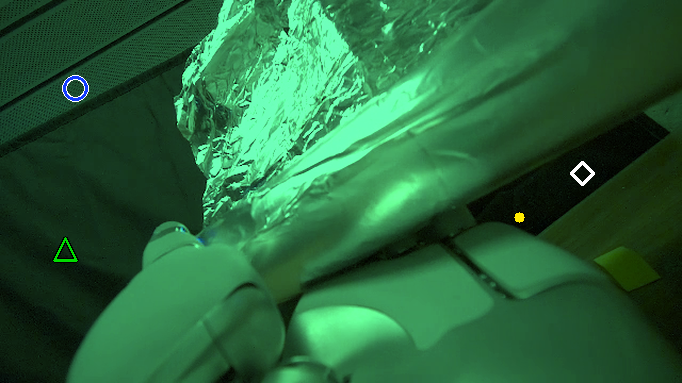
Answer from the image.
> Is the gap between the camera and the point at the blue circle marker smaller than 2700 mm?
yes
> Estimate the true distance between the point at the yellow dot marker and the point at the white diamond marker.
173 mm
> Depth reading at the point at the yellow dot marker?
496 mm
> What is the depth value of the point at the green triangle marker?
527 mm
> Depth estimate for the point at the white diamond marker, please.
514 mm
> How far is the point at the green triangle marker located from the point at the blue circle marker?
1011 mm
